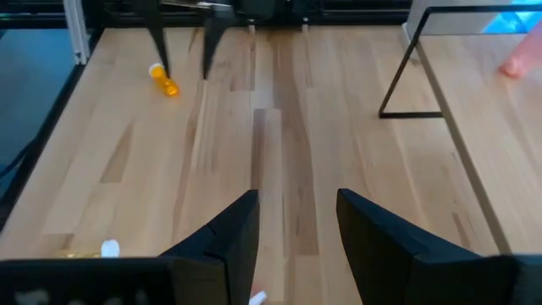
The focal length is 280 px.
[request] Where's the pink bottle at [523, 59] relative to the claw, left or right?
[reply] right
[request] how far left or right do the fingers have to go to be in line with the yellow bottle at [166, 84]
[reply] 7.7 in to the left
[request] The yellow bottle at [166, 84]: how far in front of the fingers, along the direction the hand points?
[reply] 14.7 in
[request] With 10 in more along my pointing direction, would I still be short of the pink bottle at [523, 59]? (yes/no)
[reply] no
